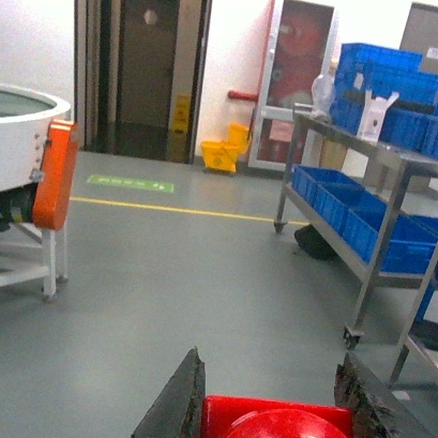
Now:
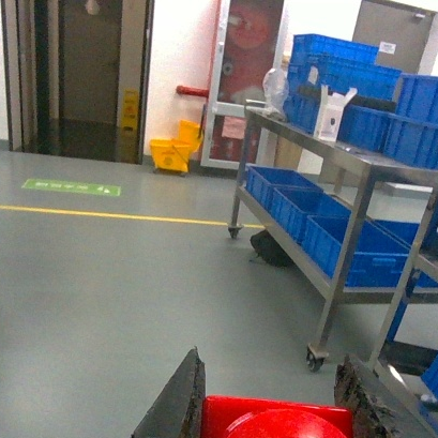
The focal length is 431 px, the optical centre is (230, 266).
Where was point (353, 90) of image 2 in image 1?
[396, 94]
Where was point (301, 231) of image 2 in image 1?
[342, 223]
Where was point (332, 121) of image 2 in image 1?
[375, 123]
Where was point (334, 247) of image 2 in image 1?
[372, 236]
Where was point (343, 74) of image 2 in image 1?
[387, 80]
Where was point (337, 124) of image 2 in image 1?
[380, 126]
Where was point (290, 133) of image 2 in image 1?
[335, 133]
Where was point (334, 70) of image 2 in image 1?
[379, 76]
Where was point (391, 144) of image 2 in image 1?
[429, 143]
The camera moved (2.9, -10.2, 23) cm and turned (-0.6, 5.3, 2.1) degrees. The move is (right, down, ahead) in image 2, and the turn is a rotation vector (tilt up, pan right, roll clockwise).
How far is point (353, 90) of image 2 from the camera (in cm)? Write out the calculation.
Same point in image 1: (396, 94)
Lens distortion: small
Corrected for the turn = (396, 94) rotated by (0.6, -5.3, -2.1) degrees = (346, 89)
Shift in x = 346 - 353 = -7 px, too small to triangulate
Estimated depth ≈ 198.1 cm
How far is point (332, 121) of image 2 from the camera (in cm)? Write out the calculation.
Same point in image 1: (375, 123)
Lens distortion: small
Corrected for the turn = (375, 123) rotated by (0.6, -5.3, -2.1) degrees = (327, 117)
Shift in x = 327 - 332 = -5 px, too small to triangulate
Estimated depth ≈ 203.2 cm
